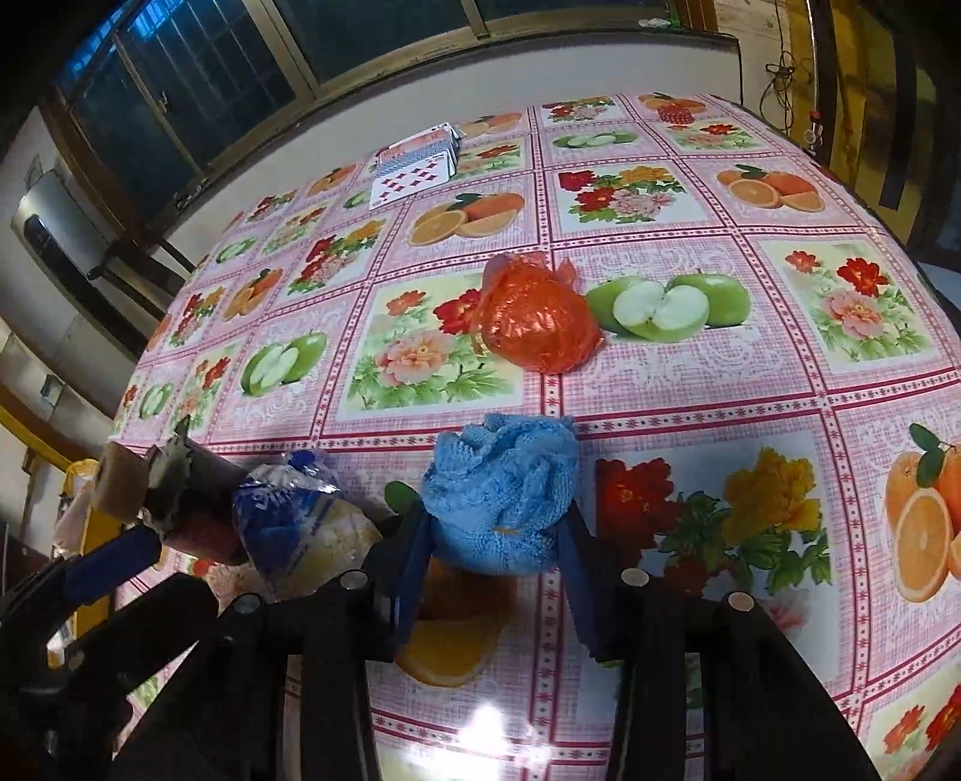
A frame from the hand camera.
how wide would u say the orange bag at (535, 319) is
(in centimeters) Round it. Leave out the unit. 5
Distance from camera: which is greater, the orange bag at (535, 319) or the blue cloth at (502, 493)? orange bag
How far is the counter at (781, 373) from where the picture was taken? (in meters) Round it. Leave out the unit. 0.12
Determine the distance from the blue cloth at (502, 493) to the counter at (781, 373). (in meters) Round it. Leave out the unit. 0.13
